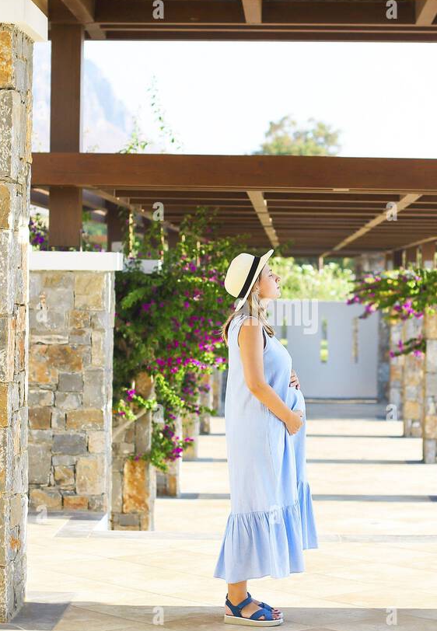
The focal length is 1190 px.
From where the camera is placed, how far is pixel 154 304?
1092cm

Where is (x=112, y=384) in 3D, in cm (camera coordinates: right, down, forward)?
(-92, 60, 1029)

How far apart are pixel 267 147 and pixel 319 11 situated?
198 ft

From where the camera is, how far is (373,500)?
1408 centimetres

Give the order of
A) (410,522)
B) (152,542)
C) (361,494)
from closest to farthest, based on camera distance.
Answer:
(152,542), (410,522), (361,494)

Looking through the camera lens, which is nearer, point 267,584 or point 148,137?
point 267,584

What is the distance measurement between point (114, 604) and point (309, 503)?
3.59 feet

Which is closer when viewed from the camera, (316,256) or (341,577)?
(341,577)

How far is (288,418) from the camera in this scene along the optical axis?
5.31m

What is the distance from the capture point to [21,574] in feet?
19.0

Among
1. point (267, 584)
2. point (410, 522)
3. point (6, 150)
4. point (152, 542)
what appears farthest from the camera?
point (410, 522)

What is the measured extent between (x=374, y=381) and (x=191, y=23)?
22.4 meters

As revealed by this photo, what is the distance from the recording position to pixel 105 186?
30.7ft

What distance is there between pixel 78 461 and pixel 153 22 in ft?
11.2

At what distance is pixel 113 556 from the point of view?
277 inches

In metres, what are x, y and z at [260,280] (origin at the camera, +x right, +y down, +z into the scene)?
(0.19, -0.16, 5.41)

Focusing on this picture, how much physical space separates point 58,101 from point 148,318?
7.64 feet

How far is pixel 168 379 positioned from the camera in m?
11.5

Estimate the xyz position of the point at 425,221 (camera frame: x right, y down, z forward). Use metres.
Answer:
(2.60, -1.18, 14.81)

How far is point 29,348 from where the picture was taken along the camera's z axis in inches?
366

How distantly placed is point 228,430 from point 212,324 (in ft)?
20.3

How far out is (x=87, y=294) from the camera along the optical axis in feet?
30.2

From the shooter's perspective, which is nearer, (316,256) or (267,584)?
(267,584)
